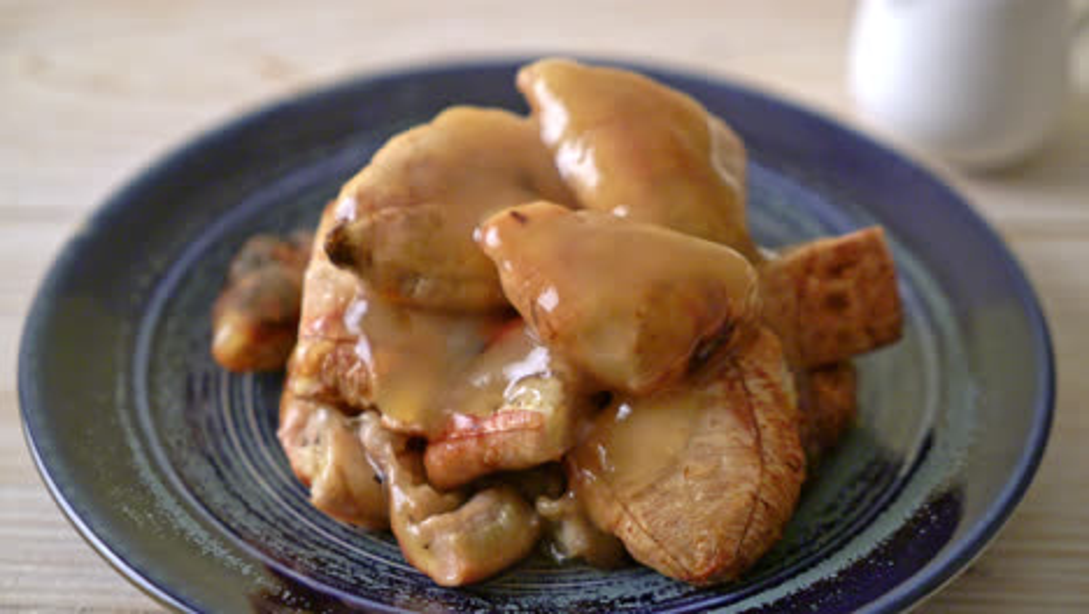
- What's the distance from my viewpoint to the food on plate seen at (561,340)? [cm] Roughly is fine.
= 41
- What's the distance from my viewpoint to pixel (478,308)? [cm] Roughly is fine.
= 43
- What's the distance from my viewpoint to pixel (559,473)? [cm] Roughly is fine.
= 44
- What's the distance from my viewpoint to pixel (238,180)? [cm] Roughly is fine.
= 54
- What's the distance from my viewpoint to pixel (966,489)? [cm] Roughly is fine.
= 43
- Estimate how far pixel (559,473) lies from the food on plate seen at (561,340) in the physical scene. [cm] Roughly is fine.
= 4
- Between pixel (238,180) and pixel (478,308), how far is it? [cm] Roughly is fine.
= 14
